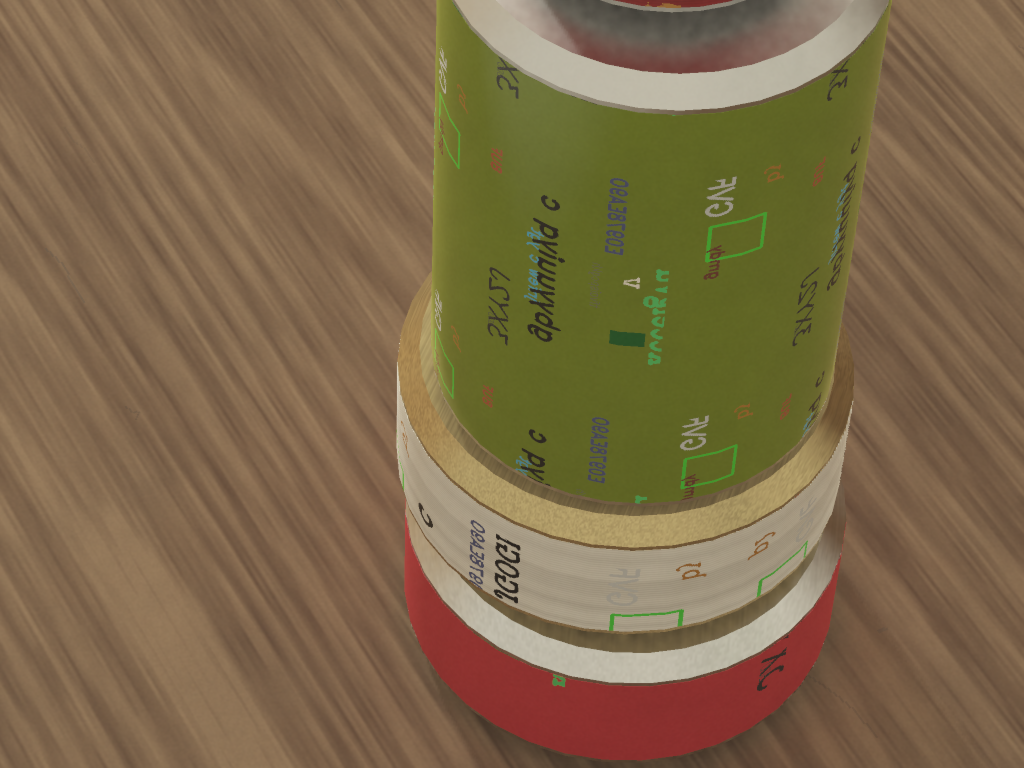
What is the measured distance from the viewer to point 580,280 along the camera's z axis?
0.59m

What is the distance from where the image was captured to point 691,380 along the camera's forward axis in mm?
604

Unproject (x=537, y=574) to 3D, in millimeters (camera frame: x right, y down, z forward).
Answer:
(5, 35, 647)

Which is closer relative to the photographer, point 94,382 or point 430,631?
point 430,631

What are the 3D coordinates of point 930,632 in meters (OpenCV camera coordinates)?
(0.083, 0.049, 0.706)

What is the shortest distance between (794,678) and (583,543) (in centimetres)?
7.1

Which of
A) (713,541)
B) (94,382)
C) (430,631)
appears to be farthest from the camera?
(94,382)

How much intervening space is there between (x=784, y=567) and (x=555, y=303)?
9.3cm

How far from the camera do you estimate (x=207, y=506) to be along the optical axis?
0.72 m

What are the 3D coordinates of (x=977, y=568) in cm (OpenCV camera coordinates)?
(9.4, 3.7, 71.6)

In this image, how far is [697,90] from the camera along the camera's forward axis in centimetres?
55.1

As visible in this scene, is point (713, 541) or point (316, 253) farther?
point (316, 253)

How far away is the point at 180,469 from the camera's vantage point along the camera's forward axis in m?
0.73

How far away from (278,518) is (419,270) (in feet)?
0.24

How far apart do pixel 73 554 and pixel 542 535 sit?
120 mm

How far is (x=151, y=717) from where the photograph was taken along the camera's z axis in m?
0.69

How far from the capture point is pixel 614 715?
66.7 centimetres

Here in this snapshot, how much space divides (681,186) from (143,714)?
184 millimetres

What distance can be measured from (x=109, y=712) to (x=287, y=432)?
7.6 cm

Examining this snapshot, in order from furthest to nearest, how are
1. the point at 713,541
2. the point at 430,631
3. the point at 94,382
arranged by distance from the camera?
the point at 94,382 → the point at 430,631 → the point at 713,541

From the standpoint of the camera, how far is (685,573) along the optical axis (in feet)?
2.11

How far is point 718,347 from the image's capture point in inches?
23.58
